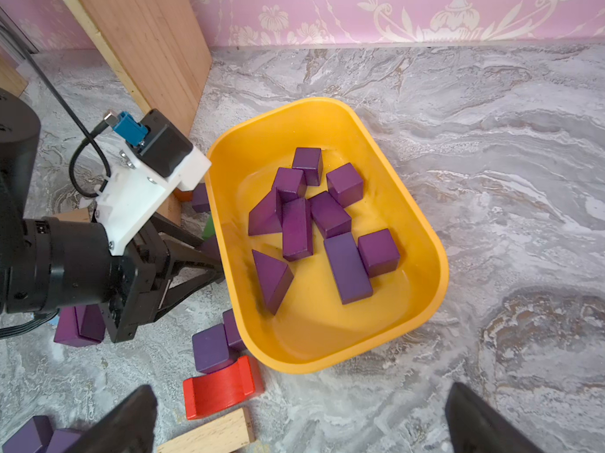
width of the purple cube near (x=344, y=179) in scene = 3.5cm
